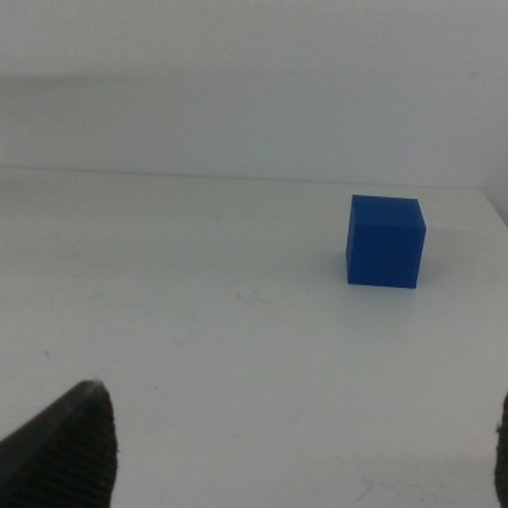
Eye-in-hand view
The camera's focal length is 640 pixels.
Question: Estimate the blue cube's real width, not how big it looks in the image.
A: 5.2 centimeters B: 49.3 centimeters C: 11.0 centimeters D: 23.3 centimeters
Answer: A

